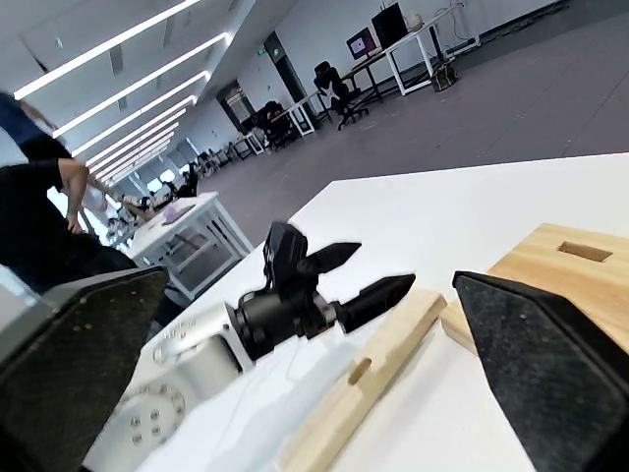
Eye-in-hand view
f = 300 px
- I need the actual distance from the spot at pixel (x=283, y=287) to the spot at pixel (x=184, y=379), not the on-screen one. Give it in inches.
- Around 4.0 inches
- How far away does the spot at pixel (x=302, y=210) sit from the point where this was shot in inches?
- Around 31.8 inches
- Give the depth of the spot at pixel (x=225, y=382) relative to the camera. Give it in inches.
- Around 9.4 inches
- Based on this photo, what's the distance between the spot at pixel (x=123, y=326) and the spot at pixel (x=370, y=300) in inches?
- Around 7.4 inches
